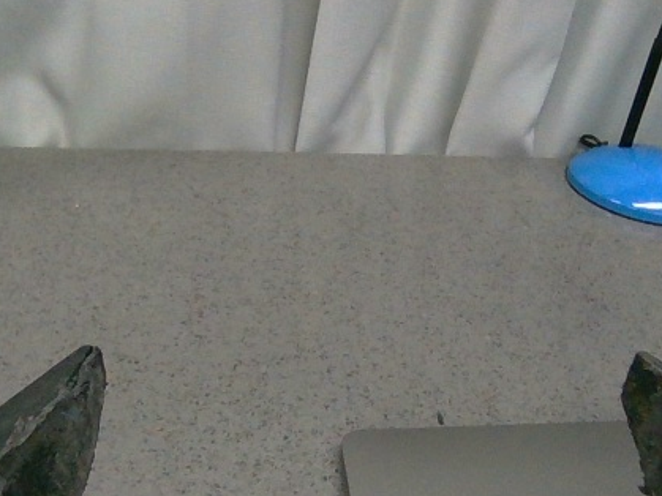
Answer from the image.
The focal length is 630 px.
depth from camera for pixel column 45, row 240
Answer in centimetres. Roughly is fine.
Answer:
around 48 cm
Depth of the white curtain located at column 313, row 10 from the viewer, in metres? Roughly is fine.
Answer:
around 0.58 m
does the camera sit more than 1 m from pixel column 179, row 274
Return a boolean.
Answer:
false
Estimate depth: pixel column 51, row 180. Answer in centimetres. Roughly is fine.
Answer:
around 55 cm
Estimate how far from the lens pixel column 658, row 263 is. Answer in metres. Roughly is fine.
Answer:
around 0.53 m
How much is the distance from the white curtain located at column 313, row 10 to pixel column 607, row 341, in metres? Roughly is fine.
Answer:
around 0.38 m
